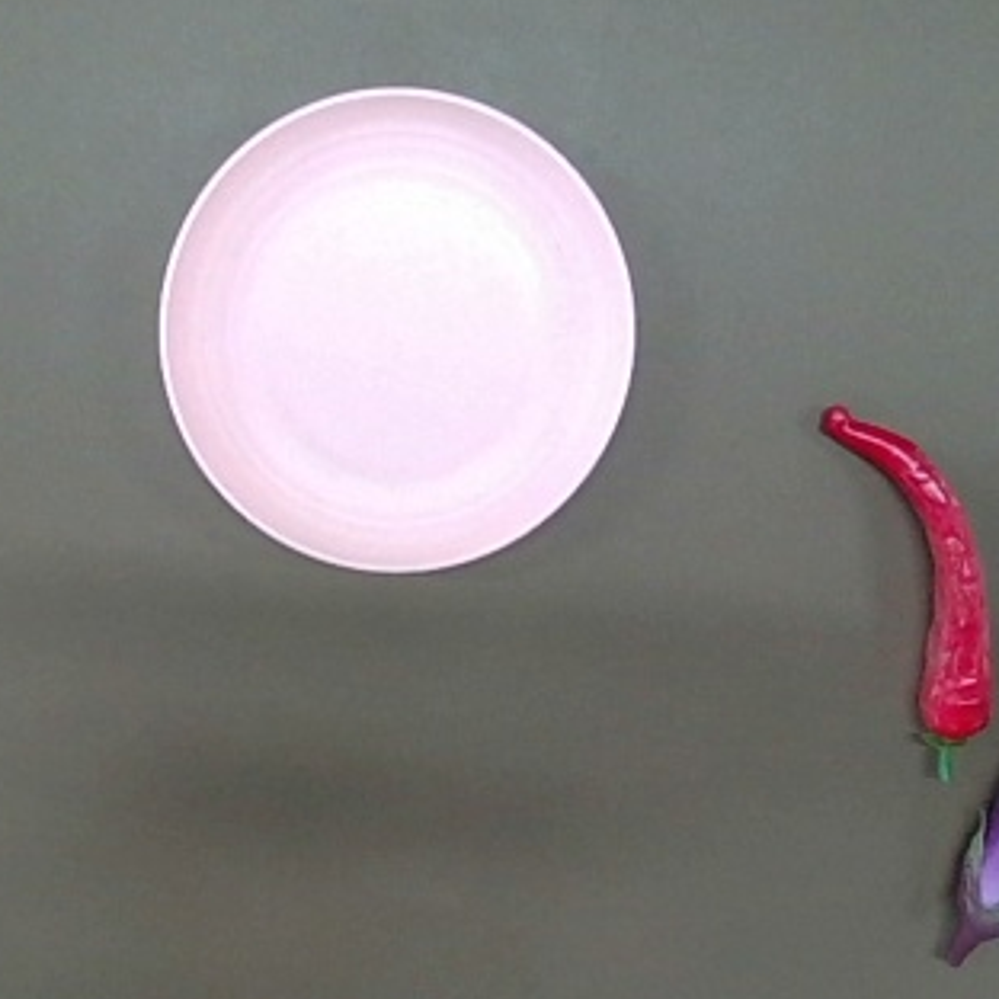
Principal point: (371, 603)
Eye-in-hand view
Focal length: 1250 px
Camera-frame coordinates of the curved red chili pepper (x right, y up, z backward), in cm?

25.8, -4.0, -54.5

